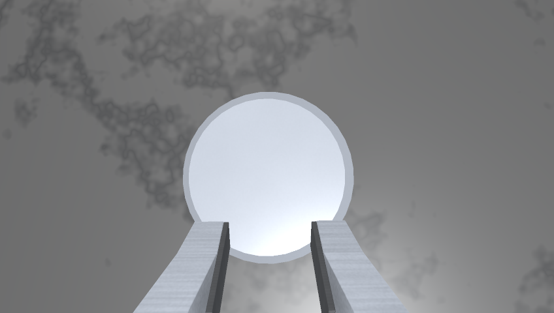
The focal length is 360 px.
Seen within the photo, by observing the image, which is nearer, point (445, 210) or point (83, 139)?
point (445, 210)

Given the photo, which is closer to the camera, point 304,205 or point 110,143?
point 304,205

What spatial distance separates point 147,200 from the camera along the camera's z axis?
26.7 centimetres

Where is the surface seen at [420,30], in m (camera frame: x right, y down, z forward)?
(0.103, -0.091, 0.258)

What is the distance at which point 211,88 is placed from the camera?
0.27 meters

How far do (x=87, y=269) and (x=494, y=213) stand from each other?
0.29m

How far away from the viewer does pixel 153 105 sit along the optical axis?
0.27m

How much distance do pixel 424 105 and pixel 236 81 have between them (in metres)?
0.14

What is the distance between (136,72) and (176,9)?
0.190ft

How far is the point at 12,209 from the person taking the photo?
27.6 cm

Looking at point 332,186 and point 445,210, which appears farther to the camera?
point 445,210

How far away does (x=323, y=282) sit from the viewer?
9.3cm

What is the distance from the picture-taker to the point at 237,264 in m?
0.26

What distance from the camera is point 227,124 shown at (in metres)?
0.15

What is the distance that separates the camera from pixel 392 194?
0.25m

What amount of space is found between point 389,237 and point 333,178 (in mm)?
126

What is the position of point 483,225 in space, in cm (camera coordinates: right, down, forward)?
(14.1, 4.7, 24.5)
